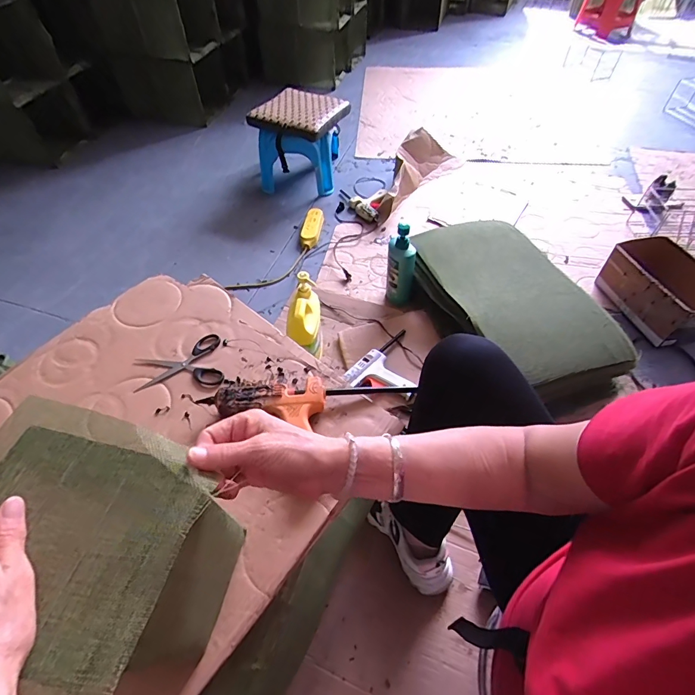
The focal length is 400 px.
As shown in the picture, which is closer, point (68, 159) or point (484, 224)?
point (484, 224)

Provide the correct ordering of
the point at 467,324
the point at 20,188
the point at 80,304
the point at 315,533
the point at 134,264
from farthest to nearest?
1. the point at 20,188
2. the point at 134,264
3. the point at 80,304
4. the point at 467,324
5. the point at 315,533

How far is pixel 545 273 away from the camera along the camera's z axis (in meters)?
1.08

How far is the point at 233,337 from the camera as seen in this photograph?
700mm

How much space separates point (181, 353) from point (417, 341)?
616 millimetres

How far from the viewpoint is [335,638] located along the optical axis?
28.27 inches

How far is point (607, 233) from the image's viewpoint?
1.39m

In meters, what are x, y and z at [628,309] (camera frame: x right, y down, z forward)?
(0.779, -0.107, 1.120)

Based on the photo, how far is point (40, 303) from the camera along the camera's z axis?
4.050ft

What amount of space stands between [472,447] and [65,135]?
2.14 m

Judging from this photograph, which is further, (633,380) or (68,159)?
(68,159)

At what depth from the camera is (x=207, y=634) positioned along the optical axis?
44.0cm

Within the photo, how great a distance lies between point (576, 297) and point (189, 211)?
4.406 feet

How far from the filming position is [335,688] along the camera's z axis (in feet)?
2.23

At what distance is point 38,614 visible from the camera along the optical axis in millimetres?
260

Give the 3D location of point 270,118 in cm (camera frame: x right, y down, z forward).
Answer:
(-26.4, -78.7, 139.1)

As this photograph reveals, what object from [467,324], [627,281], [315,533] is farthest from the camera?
[627,281]

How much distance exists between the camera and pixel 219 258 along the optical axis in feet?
4.42

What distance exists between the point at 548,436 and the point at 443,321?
69.6cm

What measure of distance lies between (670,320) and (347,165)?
1269mm

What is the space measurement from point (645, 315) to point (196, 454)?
120.4 cm

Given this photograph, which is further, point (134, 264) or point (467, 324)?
point (134, 264)

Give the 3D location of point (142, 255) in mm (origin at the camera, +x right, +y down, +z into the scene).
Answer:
(-701, -314, 1378)
